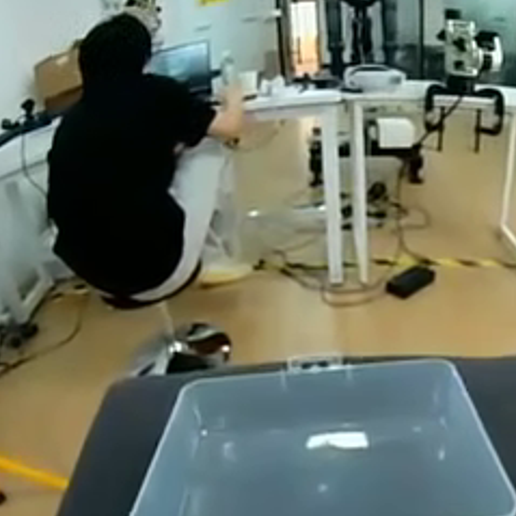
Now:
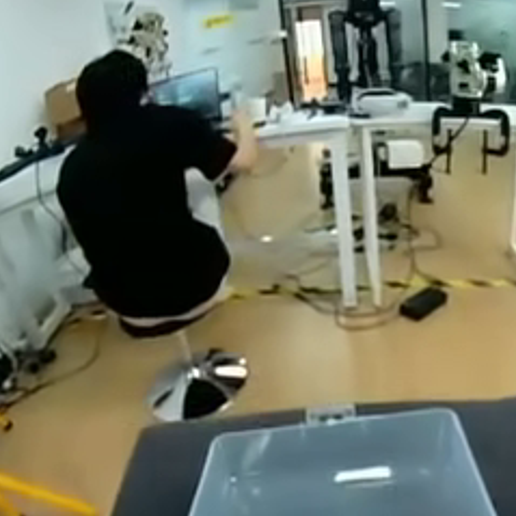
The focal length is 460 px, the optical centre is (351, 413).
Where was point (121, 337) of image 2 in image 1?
[103, 311]
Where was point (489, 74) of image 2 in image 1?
[485, 52]
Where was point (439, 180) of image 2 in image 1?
[430, 159]
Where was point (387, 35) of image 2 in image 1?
[382, 15]
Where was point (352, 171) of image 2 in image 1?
[343, 150]
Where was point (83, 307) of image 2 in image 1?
[66, 282]
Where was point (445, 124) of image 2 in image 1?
[438, 101]
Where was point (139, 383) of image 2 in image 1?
[120, 357]
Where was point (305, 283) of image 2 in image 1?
[291, 259]
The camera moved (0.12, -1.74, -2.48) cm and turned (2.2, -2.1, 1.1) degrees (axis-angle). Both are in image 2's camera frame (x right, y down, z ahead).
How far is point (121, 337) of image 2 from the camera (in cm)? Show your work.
Same point in image 1: (103, 311)
Lens distortion: too large to triangulate
Depth ≈ 180.2 cm
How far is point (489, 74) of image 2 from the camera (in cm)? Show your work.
Same point in image 1: (485, 52)
Lens distortion: too large to triangulate
Depth ≈ 98.4 cm
